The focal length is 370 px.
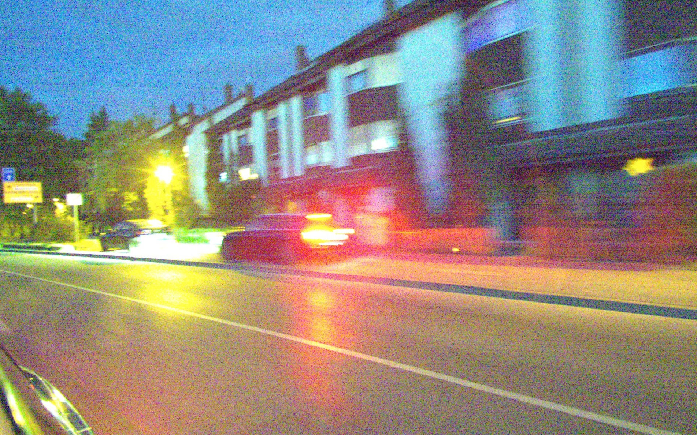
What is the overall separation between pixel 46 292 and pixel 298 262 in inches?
226

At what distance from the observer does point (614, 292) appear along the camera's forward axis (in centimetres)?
590

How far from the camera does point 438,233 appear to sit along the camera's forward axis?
10.6 metres

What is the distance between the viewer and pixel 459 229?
10468 mm

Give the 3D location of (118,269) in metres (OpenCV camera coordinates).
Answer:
(-7.76, 1.69, 12.23)

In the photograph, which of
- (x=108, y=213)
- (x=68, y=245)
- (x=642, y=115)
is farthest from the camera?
(x=108, y=213)

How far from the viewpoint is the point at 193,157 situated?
31252mm

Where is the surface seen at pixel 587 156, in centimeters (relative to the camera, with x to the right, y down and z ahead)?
(593, -149, 914)

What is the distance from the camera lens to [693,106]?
8.41m

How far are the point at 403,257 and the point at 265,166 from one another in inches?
609

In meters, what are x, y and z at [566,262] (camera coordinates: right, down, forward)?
(5.01, 1.02, 8.47)

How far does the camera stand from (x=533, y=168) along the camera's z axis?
36.2 ft

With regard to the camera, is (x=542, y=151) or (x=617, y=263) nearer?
(x=617, y=263)

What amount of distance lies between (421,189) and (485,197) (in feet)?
6.64

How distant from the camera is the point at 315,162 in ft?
64.9

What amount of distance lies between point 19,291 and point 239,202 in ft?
45.8

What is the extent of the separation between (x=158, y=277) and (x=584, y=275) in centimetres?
1022

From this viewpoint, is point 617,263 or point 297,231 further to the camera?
point 297,231

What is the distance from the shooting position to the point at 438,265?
921 centimetres

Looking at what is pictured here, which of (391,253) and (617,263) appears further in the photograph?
(391,253)

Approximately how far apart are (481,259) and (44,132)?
34.3m

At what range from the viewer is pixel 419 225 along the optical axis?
10630 mm

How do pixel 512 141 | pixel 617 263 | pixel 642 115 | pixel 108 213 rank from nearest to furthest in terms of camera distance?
pixel 617 263 < pixel 642 115 < pixel 512 141 < pixel 108 213
